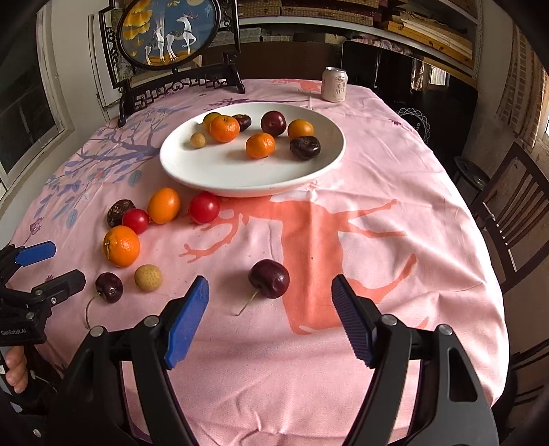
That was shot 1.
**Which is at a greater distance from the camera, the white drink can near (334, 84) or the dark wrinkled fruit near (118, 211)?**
That would be the white drink can.

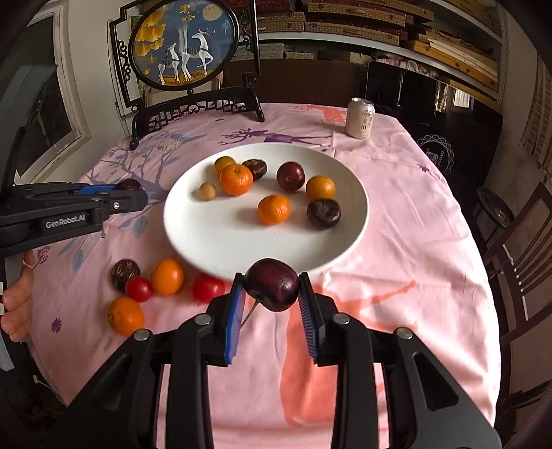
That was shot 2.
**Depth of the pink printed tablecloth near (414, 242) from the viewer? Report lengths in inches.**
Estimated at 8.8 inches.

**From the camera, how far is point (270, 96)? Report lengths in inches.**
That's 42.1 inches.

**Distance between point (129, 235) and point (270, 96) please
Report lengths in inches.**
Roughly 44.6 inches.

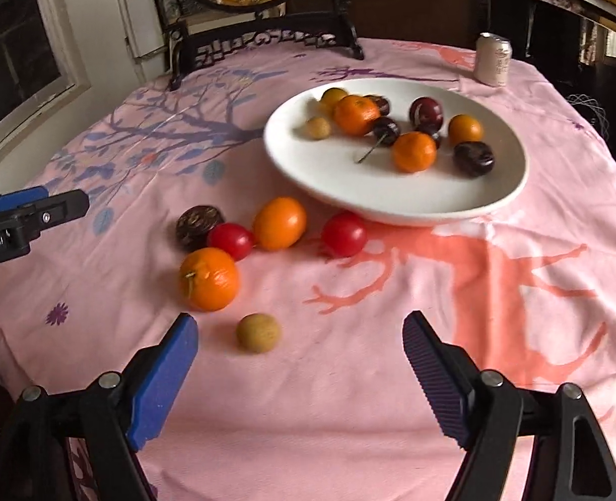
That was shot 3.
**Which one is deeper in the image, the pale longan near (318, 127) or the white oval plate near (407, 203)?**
It would be the pale longan.

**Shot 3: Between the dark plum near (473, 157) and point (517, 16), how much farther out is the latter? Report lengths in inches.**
Something like 63.6 inches.

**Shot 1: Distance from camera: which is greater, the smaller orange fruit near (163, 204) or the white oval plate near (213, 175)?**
the white oval plate

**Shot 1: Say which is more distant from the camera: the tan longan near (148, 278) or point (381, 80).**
Point (381, 80) is deeper.

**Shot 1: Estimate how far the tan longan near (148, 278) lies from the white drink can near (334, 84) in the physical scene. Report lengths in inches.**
About 21.0 inches apart.

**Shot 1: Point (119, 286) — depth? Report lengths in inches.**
It's roughly 5.7 inches from the lens.

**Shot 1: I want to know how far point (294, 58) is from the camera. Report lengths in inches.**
36.1 inches.

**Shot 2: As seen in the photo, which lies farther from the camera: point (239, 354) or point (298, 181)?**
Point (298, 181) is further.

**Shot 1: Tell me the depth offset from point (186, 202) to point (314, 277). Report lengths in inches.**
That's about -2.3 inches.

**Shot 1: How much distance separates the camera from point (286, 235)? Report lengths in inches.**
It's 7.8 inches away.

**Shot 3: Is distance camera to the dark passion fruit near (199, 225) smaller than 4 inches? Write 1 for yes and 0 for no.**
0

